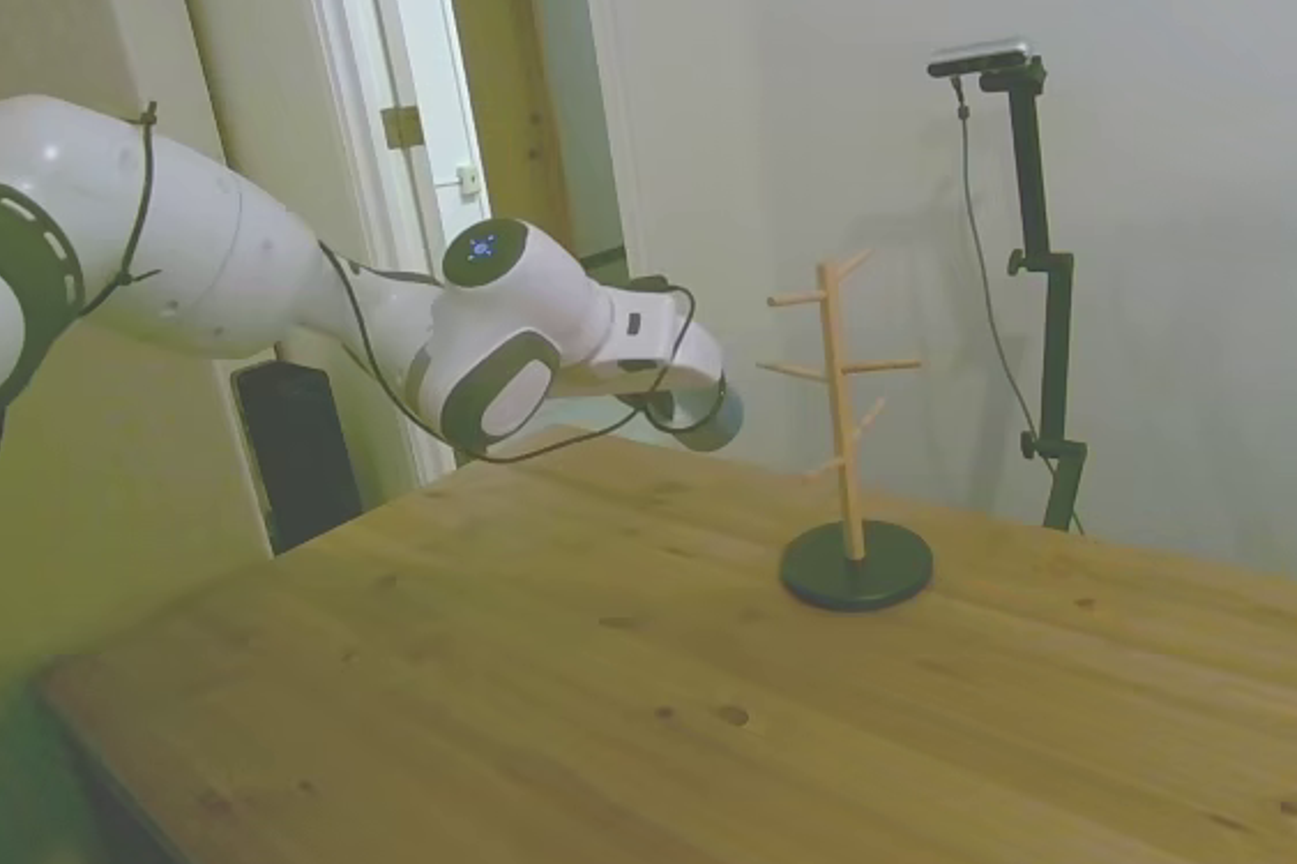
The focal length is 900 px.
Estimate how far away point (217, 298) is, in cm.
50.1
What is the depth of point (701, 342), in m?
0.81
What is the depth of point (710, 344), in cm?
83.1
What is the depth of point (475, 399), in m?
0.68
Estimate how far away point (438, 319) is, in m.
0.69
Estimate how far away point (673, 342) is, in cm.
78.0
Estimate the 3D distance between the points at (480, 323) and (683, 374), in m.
0.22
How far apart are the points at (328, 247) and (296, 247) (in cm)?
14.0
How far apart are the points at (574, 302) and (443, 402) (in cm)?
12.7
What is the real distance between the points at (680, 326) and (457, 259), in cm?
21.3
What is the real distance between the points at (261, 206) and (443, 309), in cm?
17.9
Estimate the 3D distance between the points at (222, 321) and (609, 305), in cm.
32.7
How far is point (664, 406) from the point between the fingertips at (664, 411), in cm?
3.3
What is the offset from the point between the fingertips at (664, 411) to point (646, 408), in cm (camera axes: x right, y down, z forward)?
-1.8, -0.6, -3.5
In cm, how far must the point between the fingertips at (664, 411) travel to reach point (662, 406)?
4.2
